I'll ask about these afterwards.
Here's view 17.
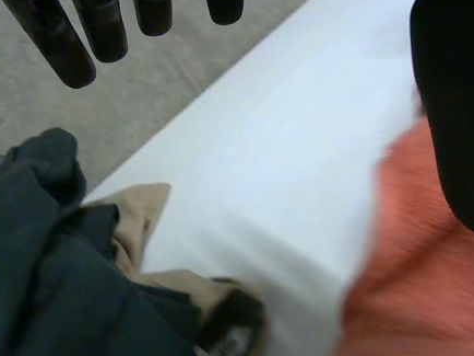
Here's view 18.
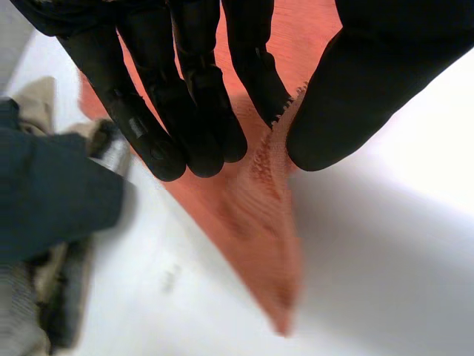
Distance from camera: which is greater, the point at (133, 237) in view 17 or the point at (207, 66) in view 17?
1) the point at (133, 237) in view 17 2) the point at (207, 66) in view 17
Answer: 2)
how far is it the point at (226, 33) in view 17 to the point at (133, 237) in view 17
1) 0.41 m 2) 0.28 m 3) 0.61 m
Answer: 1)
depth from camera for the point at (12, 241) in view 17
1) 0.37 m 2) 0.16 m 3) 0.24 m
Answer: 3)
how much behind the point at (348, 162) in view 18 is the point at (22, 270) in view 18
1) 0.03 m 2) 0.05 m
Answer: 2)
